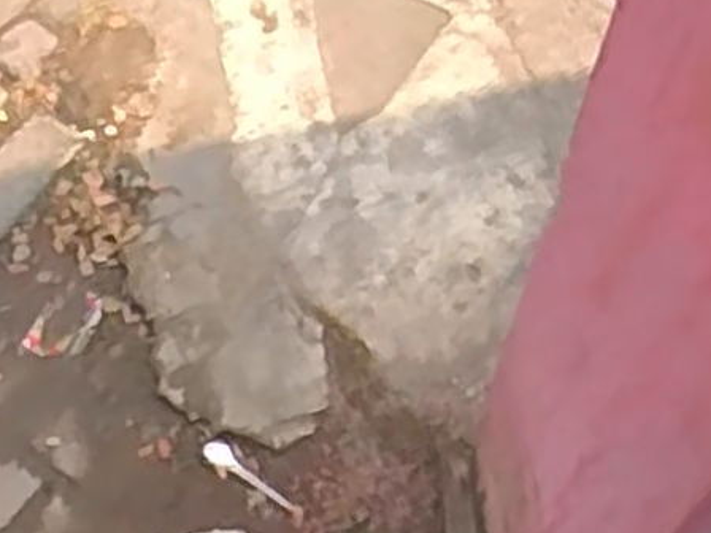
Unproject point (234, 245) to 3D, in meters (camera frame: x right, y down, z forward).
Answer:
(-0.174, -0.031, 1.699)

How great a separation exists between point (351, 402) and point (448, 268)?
0.23 meters

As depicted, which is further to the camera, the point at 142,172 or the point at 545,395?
the point at 142,172

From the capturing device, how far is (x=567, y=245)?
0.89 m

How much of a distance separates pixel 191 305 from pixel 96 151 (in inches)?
11.87

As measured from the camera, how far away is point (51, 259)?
1.74 m

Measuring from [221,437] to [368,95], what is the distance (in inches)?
22.08

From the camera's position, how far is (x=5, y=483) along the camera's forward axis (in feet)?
5.16

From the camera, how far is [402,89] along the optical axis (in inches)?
69.65

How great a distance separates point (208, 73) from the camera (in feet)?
6.09

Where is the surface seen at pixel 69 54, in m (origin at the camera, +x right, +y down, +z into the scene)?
(-0.453, -0.335, 1.874)

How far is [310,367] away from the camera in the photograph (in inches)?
63.39

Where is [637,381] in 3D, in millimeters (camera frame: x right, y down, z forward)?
(180, 73, 752)

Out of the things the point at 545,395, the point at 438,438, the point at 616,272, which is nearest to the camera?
the point at 616,272

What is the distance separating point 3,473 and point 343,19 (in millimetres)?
857

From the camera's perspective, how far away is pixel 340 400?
159.1 cm

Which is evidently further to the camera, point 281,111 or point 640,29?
point 281,111

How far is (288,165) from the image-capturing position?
1.75 m

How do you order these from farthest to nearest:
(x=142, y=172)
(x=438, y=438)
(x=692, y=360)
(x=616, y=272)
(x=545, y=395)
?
1. (x=142, y=172)
2. (x=438, y=438)
3. (x=545, y=395)
4. (x=616, y=272)
5. (x=692, y=360)

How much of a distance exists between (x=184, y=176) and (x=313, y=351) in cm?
34.6

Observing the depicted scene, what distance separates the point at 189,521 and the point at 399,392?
324 mm

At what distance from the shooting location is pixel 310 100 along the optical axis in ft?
5.93

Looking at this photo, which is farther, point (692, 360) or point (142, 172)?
point (142, 172)
